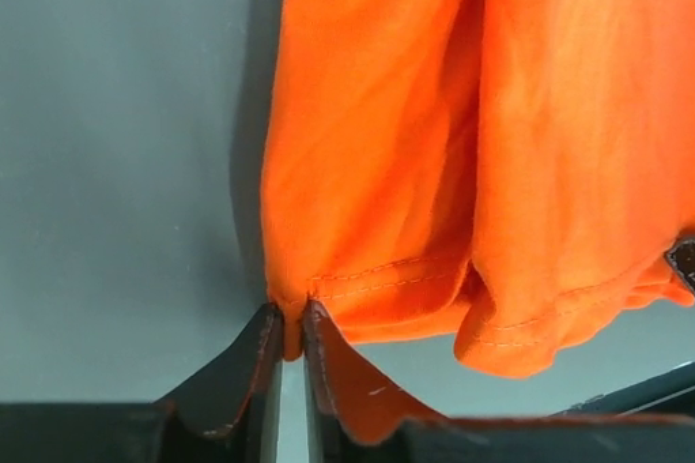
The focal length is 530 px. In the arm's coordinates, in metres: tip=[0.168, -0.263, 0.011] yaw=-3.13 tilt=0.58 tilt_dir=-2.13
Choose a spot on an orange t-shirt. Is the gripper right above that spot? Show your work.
Orange t-shirt: at (490, 155)
Spot straight below the gripper: (290, 314)
Error right in the picture ≈ 0.040 m
Error up in the picture ≈ 0.047 m
Picture right, in the arm's axes = (cos(yaw), sin(yaw)) = (cos(-3.13), sin(-3.13)) = (-1.000, -0.012)
Picture up, in the arm's axes = (-sin(yaw), cos(yaw)) = (0.012, -1.000)
Move = error right * picture right + error up * picture up = 0.040 * (-1.000, -0.012) + 0.047 * (0.012, -1.000) = (-0.039, -0.047) m
Goal = tip + move = (0.168, -0.263) + (-0.039, -0.047) = (0.129, -0.310) m
Length of the move = sqrt((-0.039)^2 + (-0.047)^2) = 0.061 m
Lined up (within 0.02 m)? 0.061 >= 0.02, so no
